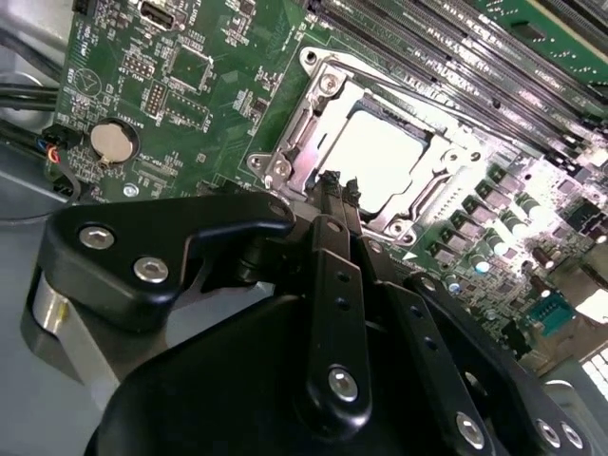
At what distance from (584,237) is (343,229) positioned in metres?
0.172

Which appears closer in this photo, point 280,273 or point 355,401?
point 355,401

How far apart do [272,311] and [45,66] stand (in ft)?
0.591

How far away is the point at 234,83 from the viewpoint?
0.560 feet

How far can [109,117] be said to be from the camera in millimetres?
180

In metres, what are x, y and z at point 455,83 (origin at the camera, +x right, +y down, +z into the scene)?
(0.068, -0.064, 0.167)

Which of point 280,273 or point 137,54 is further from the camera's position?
point 137,54

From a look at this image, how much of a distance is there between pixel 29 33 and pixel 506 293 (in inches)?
11.53

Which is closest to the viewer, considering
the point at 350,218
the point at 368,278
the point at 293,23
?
the point at 368,278

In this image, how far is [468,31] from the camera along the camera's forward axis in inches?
6.13

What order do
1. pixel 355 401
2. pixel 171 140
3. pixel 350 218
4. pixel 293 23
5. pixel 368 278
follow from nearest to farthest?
pixel 355 401
pixel 368 278
pixel 350 218
pixel 293 23
pixel 171 140

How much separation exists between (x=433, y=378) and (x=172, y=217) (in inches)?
2.60

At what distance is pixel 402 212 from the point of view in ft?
0.650

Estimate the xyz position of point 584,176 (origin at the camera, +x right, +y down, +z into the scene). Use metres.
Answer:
(0.130, -0.023, 0.172)

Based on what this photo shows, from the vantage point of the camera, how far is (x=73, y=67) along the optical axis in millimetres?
168

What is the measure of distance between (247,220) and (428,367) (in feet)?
0.184

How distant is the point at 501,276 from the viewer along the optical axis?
0.226 meters

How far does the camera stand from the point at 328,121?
171 mm

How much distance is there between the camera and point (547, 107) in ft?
0.563

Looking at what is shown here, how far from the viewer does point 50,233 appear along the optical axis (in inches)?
2.72

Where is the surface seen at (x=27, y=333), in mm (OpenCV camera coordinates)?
(-59, 23, 80)

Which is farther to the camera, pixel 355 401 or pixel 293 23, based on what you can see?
pixel 293 23

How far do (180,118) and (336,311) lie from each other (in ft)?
0.453
